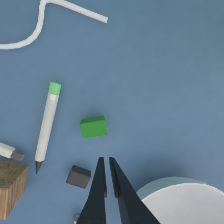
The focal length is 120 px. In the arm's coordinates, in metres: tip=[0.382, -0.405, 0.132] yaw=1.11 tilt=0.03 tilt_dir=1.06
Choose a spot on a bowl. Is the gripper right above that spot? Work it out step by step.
Bowl: at (189, 209)
Going straight down, the gripper lands at: (102, 135)
Offset right in the picture ≈ 0.171 m
Offset up in the picture ≈ -0.155 m
Picture right, in the arm's axes = (cos(yaw), sin(yaw)) = (cos(1.11), sin(1.11)) = (0.445, 0.896)
Picture up, in the arm's axes = (-sin(yaw), cos(yaw)) = (-0.896, 0.445)
Move = offset right · picture right + offset up · picture up = 0.171 · (0.445, 0.896) + (-0.155) · (-0.896, 0.445) = (0.215, 0.084) m
Goal = tip + move = (0.382, -0.405) + (0.215, 0.084) = (0.597, -0.321) m
Distance to move = √(0.215² + 0.084²) = 0.231 m
Lined up (within 0.02 m)? 0.231 ≥ 0.02, so no
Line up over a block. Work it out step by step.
Block: at (93, 127)
Going straight down, the gripper lands at: (102, 135)
Offset right in the picture ≈ -0.012 m
Offset up in the picture ≈ 0.013 m
Picture right, in the arm's axes = (cos(yaw), sin(yaw)) = (cos(1.11), sin(1.11)) = (0.445, 0.896)
Picture up, in the arm's axes = (-sin(yaw), cos(yaw)) = (-0.896, 0.445)
Move = offset right · picture right + offset up · picture up = -0.012 · (0.445, 0.896) + 0.013 · (-0.896, 0.445) = (-0.017, -0.005) m
Goal = tip + move = (0.382, -0.405) + (-0.017, -0.005) = (0.365, -0.410) m
Distance to move = √((-0.017)² + (-0.005)²) = 0.018 m
Already lined up (within 0.02 m)? 0.018 < 0.02, so yes
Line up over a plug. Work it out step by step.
Plug: at (7, 151)
Going straight down, the gripper lands at: (102, 135)
Offset right in the picture ≈ -0.139 m
Offset up in the picture ≈ -0.030 m
Picture right, in the arm's axes = (cos(yaw), sin(yaw)) = (cos(1.11), sin(1.11)) = (0.445, 0.896)
Picture up, in the arm's axes = (-sin(yaw), cos(yaw)) = (-0.896, 0.445)
Move = offset right · picture right + offset up · picture up = -0.139 · (0.445, 0.896) + (-0.030) · (-0.896, 0.445) = (-0.035, -0.138) m
Goal = tip + move = (0.382, -0.405) + (-0.035, -0.138) = (0.347, -0.543) m
Distance to move = √((-0.035)² + (-0.138)²) = 0.142 m
Already lined up (within 0.02 m)? 0.142 ≥ 0.02, so no
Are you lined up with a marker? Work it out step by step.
Marker: at (47, 123)
Going straight down, the gripper lands at: (102, 135)
Offset right in the picture ≈ -0.078 m
Offset up in the picture ≈ 0.013 m
Picture right, in the arm's axes = (cos(yaw), sin(yaw)) = (cos(1.11), sin(1.11)) = (0.445, 0.896)
Picture up, in the arm's axes = (-sin(yaw), cos(yaw)) = (-0.896, 0.445)
Move = offset right · picture right + offset up · picture up = -0.078 · (0.445, 0.896) + 0.013 · (-0.896, 0.445) = (-0.046, -0.064) m
Goal = tip + move = (0.382, -0.405) + (-0.046, -0.064) = (0.336, -0.469) m
Distance to move = √((-0.046)² + (-0.064)²) = 0.079 m
Lined up (within 0.02 m)? 0.079 ≥ 0.02, so no
